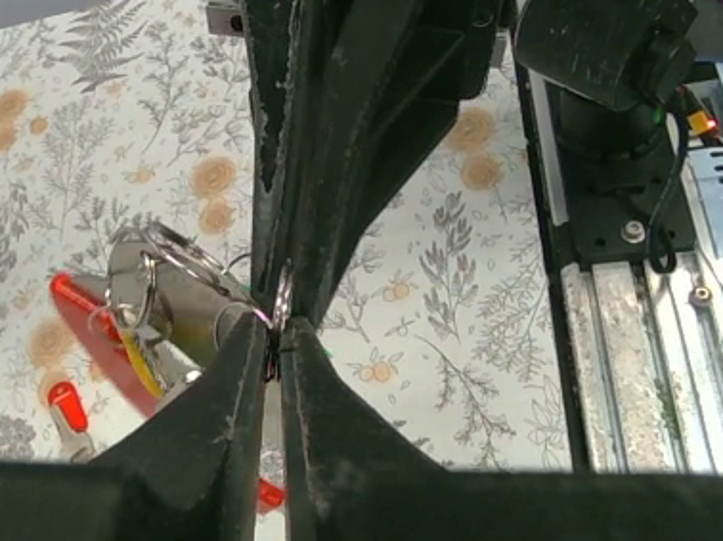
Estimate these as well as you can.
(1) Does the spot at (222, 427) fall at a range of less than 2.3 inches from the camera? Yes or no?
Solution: No
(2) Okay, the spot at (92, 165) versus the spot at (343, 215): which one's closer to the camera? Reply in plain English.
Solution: The spot at (343, 215) is the nearer one.
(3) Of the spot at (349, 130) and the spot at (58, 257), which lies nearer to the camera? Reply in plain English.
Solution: Going with the spot at (349, 130).
